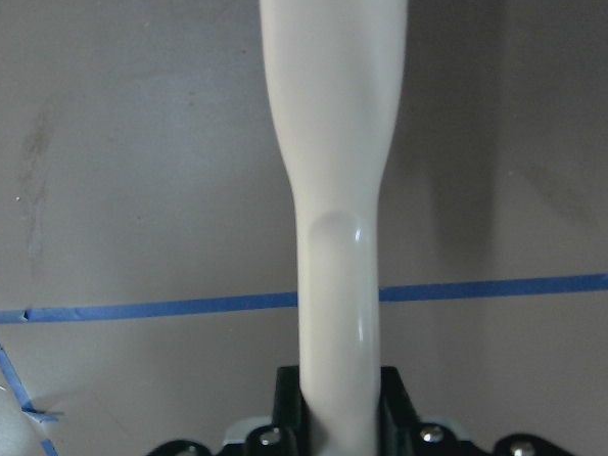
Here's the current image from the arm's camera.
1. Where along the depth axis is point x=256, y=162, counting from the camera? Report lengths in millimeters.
Somewhere near 235 mm.
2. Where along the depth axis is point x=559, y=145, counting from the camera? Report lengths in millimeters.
Somewhere near 213 mm.
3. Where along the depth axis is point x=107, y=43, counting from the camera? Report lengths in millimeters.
Somewhere near 220 mm.
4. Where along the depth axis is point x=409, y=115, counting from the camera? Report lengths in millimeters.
Somewhere near 215 mm.
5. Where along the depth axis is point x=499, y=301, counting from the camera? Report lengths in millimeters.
Somewhere near 250 mm.
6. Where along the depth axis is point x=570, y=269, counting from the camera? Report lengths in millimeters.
Somewhere near 237 mm.
